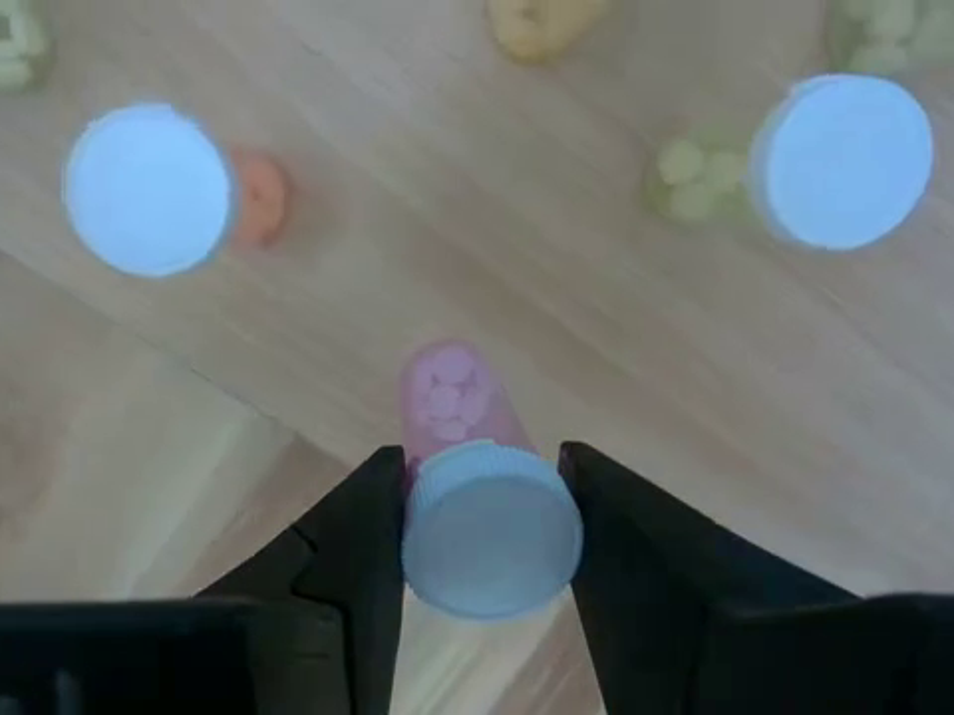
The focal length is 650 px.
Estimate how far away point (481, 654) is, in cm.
24.3
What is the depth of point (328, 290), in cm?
16.6
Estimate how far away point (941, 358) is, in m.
0.169
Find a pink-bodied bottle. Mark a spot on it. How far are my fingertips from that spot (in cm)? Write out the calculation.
Where the fingertips would meet: at (479, 476), depth ≈ 11.0 cm
Pink-bodied bottle: at (489, 555), depth ≈ 8.6 cm
Forward = object depth − fingertip depth = 8.6 − 11.0 = -2.4 cm
Right of the fingertips ≈ -0.1 cm
Down from the fingertips ≈ 0.7 cm
Straight-line distance = √(forward² + right² + down²) = √((-2.4)² + (-0.1)² + 0.7²) = 2.5 cm
